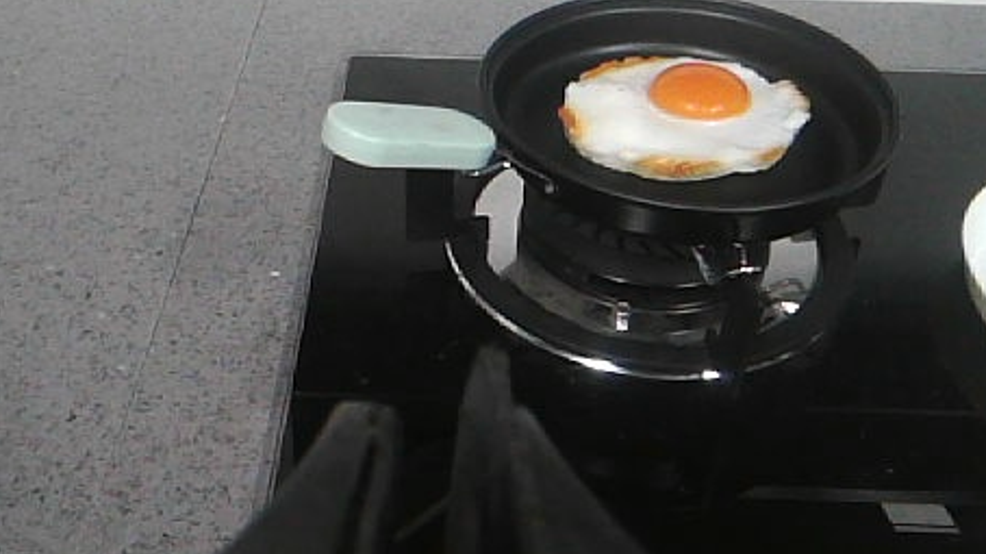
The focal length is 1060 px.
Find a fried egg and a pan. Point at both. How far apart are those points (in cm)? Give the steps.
Fried egg: pixel (650, 118), depth: about 43.2 cm
Pan: pixel (835, 164), depth: about 41.7 cm
Gap across the image: about 7.1 cm
Depth gap = 43.2 - 41.7 = 1.5 cm
Distance = sqrt(gap across the image^2 + depth gap^2) = sqrt(7.1^2 + 1.5^2) = 7.3 cm
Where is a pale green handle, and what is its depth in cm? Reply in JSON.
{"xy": [365, 131], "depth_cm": 34.5}
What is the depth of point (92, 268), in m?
0.469
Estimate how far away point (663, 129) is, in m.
0.427
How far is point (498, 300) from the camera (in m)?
0.437
